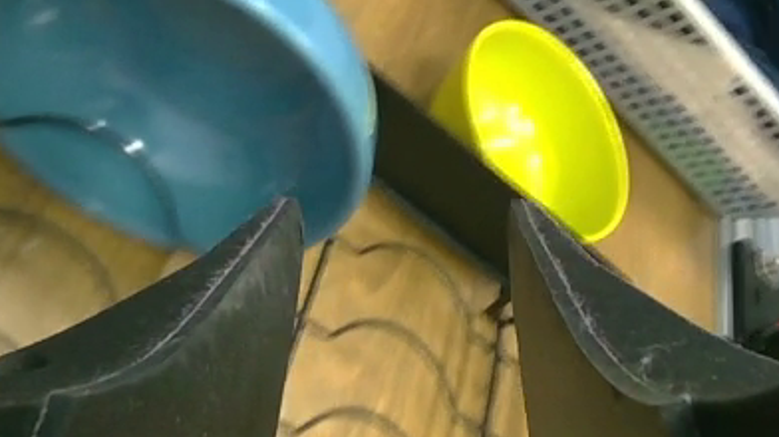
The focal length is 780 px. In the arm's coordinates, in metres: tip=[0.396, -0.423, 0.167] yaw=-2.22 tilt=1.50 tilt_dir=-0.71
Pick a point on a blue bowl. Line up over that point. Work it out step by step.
Blue bowl: pixel (163, 72)
Where the gripper would land: (115, 383)
Gap right in the image ≈ -0.025 m, ignoring height (the point only appears right of the landing spot because of the viewpoint)
Gap up in the image ≈ 0.076 m
Image right, in the arm's axes = (cos(yaw), sin(yaw)) = (cos(-2.22), sin(-2.22)) = (-0.605, -0.797)
Image up, in the arm's axes = (-sin(yaw), cos(yaw)) = (0.797, -0.605)
Move = gap right × image right + gap up × image up = -0.025 × (-0.605, -0.797) + 0.076 × (0.797, -0.605) = (0.076, -0.026) m
Goal = tip + move = (0.396, -0.423) + (0.076, -0.026) = (0.472, -0.449) m
Distance to move = √(0.076² + (-0.026)²) = 0.080 m
Lined up to begin with (within 0.02 m)? 0.080 ≥ 0.02, so no
